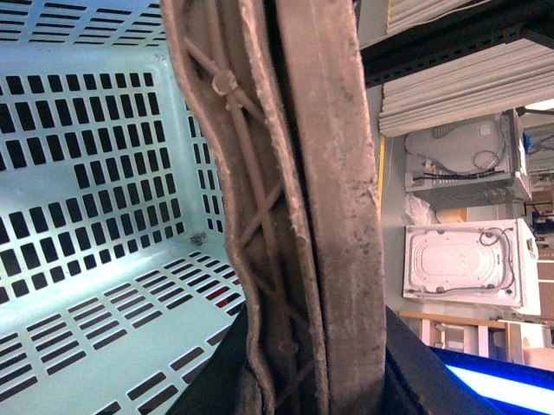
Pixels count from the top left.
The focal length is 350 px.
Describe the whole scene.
A thick brown piece with a criss-cross pattern on its side runs down the middle of the view. To its left is a pale blue plastic container with rows of slots, and to its right are shelves holding white and grey items. A bright blue strip shows near the bottom right corner.
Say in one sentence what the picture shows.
A close-up brown, criss-cross patterned piece stands in front of a light blue slotted basket and shelves of pale items.
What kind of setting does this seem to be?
A cluttered indoor space with shelves
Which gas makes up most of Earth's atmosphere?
Nitrogen
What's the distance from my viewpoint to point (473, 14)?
about 62.7 centimeters
